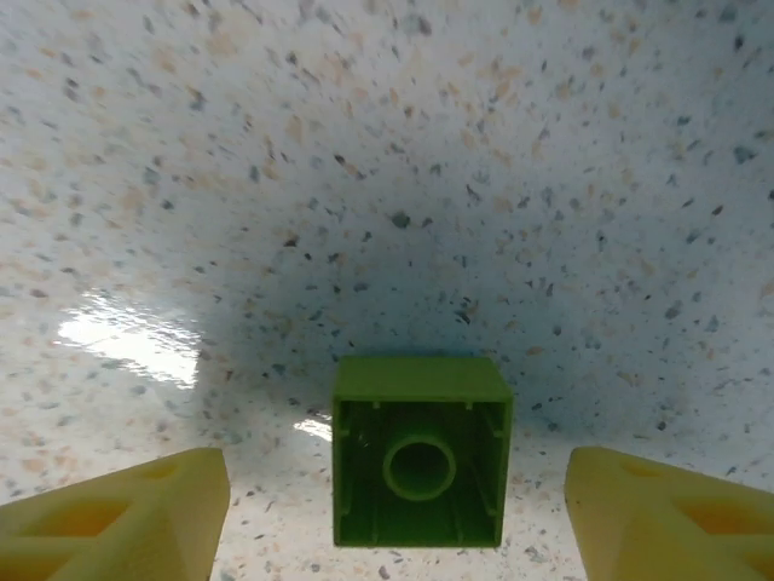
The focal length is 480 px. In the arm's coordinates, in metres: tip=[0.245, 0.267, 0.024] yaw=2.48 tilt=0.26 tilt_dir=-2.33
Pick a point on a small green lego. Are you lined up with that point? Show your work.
Small green lego: at (420, 467)
Spot straight below the gripper: (395, 471)
Gap right in the image ≈ 0.005 m
Gap up in the image ≈ 0.001 m
Image right, in the arm's axes = (cos(yaw), sin(yaw)) = (cos(2.48), sin(2.48)) = (-0.789, 0.614)
Image up, in the arm's axes = (-sin(yaw), cos(yaw)) = (-0.614, -0.789)
Move = gap right × image right + gap up × image up = 0.005 × (-0.789, 0.614) + 0.001 × (-0.614, -0.789) = (-0.005, 0.002) m
Goal = tip + move = (0.245, 0.267) + (-0.005, 0.002) = (0.240, 0.269) m
Distance to move = √((-0.005)² + 0.002²) = 0.005 m
Lined up (within 0.02 m)? 0.005 < 0.02, so yes
